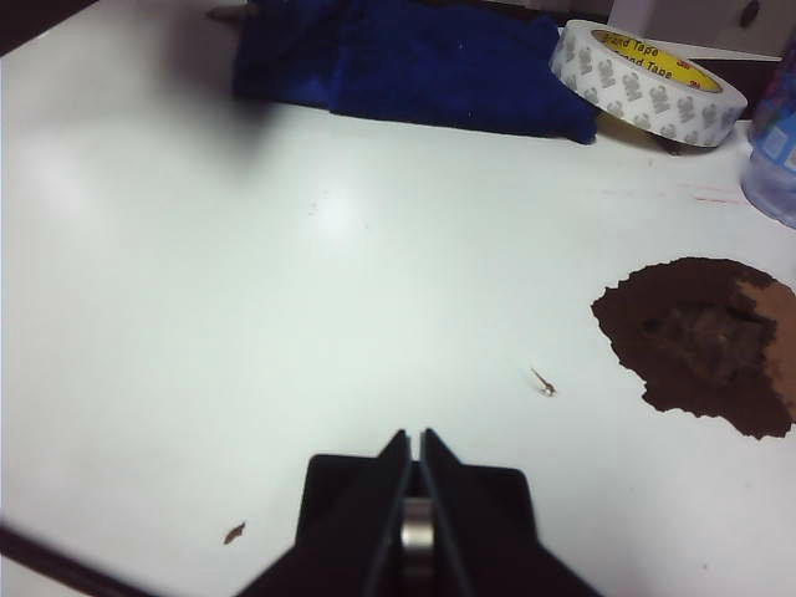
- Viewed from the camera, which direction does the USB flash drive move if it trades places with the tape roll: right or left?
= right
- If the image were flipped vertically, which would be further left, the tape roll or the USB flash drive?
= the USB flash drive
- If you rotated this photo by 180 degrees, would the USB flash drive be the lower of the two, compared with the tape roll?
= no
- Suppose we store range-from-camera for the tape roll and the USB flash drive. Which gets the minimum of the two ranges, the USB flash drive or the tape roll?
= the USB flash drive
- If the USB flash drive and the tape roll were slid sideways until both sat on one line of sight from the camera, which would be hidden behind the other, the USB flash drive or the tape roll?
= the tape roll
